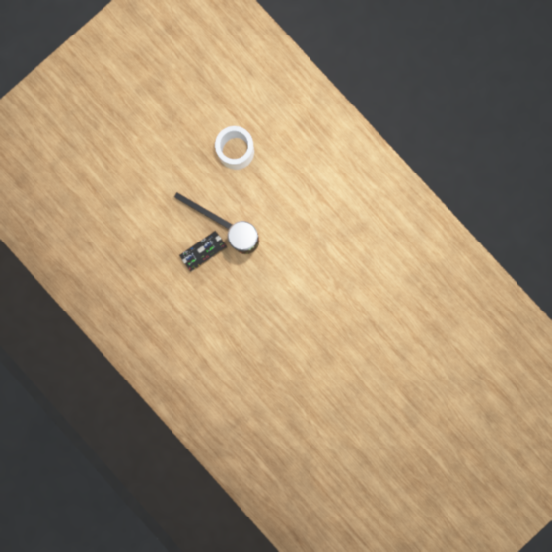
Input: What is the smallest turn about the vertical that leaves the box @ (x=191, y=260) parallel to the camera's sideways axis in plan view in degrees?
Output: 35
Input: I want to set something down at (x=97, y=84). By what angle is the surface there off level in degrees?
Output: 0
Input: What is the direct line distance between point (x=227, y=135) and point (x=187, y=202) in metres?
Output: 0.207
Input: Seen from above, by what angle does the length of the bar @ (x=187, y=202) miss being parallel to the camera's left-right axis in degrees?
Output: 30
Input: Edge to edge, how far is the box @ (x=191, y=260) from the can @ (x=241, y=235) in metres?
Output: 0.016
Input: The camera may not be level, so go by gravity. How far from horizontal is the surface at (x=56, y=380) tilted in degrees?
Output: 90
